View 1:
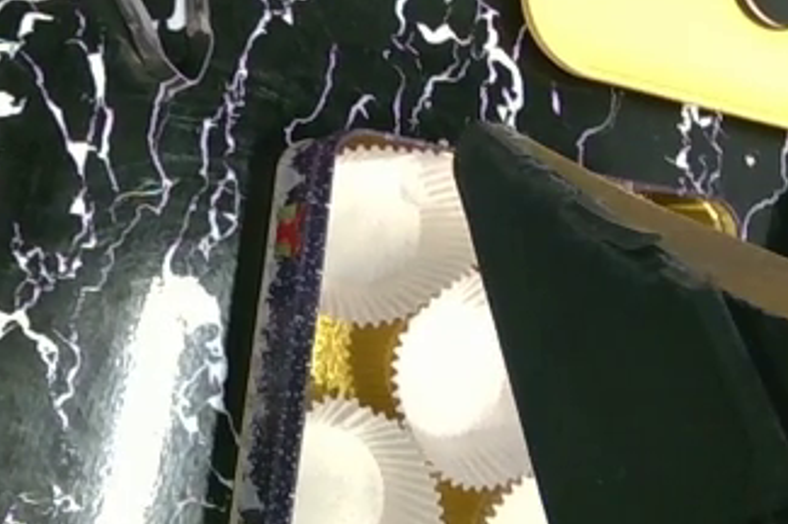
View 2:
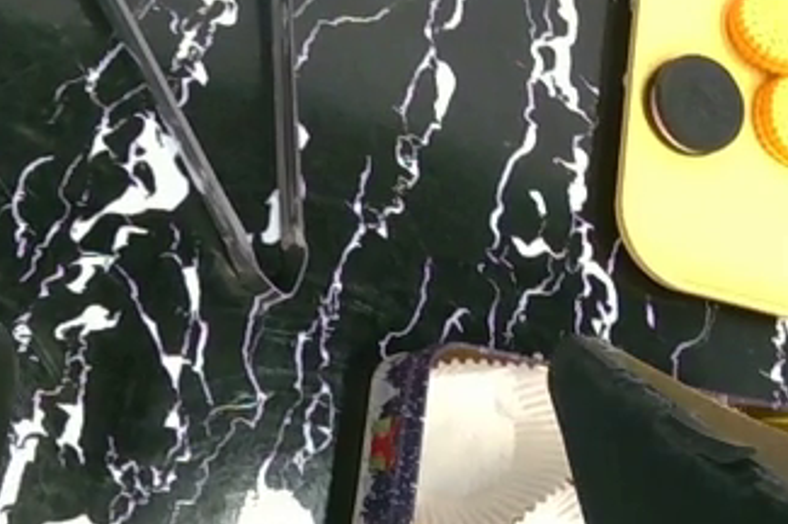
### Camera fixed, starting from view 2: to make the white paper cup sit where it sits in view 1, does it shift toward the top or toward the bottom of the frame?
toward the top

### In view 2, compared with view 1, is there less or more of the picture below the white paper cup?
less

